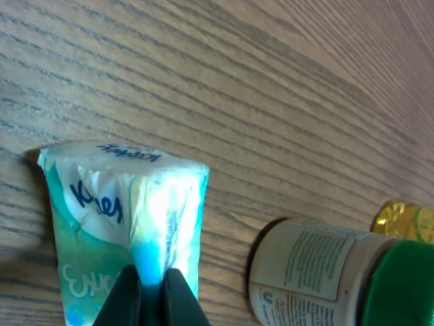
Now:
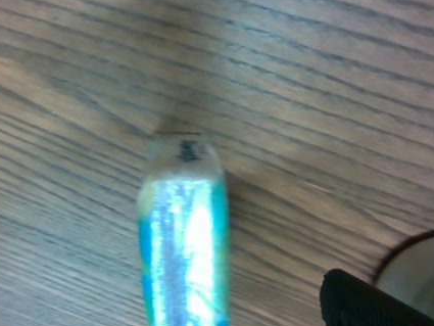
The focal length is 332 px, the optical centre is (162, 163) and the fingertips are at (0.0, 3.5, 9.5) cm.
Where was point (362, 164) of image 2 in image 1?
[221, 172]
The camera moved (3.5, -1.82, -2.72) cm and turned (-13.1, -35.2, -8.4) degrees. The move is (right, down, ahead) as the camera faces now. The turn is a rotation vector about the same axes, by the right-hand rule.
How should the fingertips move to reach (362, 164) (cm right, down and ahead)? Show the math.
Same point in image 1: (221, 172)
Lens distortion: small
Without the rotation = (221, 172) rotated by (13.1, 35.2, 8.4) degrees = (506, 113)
Parallax in x = 506 - 362 = 144 px
Pixels from centre = 506 - 162 = 344 px
Depth = (focal length · move right - pixels from centre · move ahead) / parallax = (332 · 3.5 - 344 · (-2.72)) / 144 = (1162 - (-935.68)) / 144 = 2097.68 / 144 = 14.6 cm
Right of the camera = (x - centre x) · depth / focal length = (362 - 162) · 14.6 / 332 = 8.8 cm
Down from the camera = (y - centre y) · depth / focal length = (164 - 163) · 14.6 / 332 = 0.0 cm
Offset = (right, down, depth) - fingertips = (8.8, 0.0, 14.6) - (0.0, 3.5, 9.5) = (8.8, -3.5, 5.1) cm
If I closed now, would that point be between the fingertips? no
